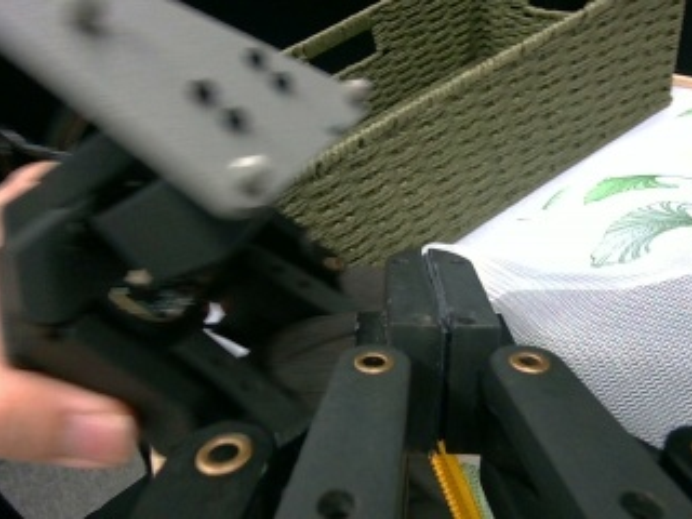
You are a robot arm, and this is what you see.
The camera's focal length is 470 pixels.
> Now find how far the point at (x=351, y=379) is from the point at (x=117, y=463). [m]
0.047 metres
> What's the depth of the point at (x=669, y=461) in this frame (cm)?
6.6 centimetres
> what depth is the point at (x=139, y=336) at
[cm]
9.1 centimetres
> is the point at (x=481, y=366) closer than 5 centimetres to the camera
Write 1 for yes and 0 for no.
0
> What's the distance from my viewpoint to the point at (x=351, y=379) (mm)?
85 millimetres
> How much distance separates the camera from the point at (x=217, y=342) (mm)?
100 millimetres
